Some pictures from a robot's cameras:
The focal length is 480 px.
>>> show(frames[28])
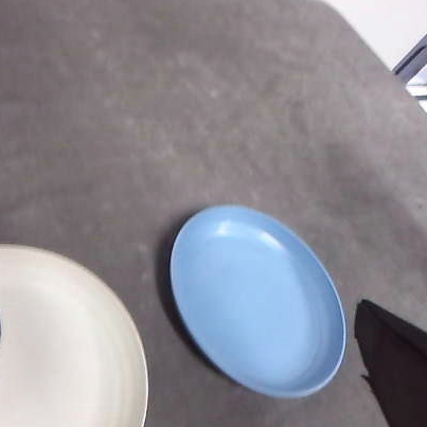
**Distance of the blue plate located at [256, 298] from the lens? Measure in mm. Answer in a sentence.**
The camera sees the blue plate located at [256, 298] at a depth of 495 mm.

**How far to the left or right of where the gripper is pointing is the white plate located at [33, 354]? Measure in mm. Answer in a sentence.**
To be in line with the white plate located at [33, 354], the fingertips should slide 113 mm left.

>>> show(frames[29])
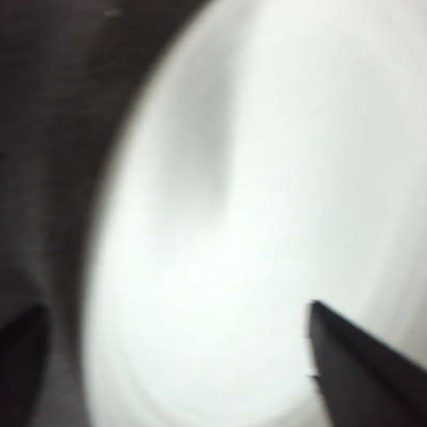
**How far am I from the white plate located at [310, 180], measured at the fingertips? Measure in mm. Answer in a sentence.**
The white plate located at [310, 180] is located 83 mm from the end effector's fingertips.

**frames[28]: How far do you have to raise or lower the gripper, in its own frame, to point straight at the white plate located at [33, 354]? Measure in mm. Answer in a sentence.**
In the wrist view, the vertical jog that puts the tool tip in line with the white plate located at [33, 354] is 168 mm down.

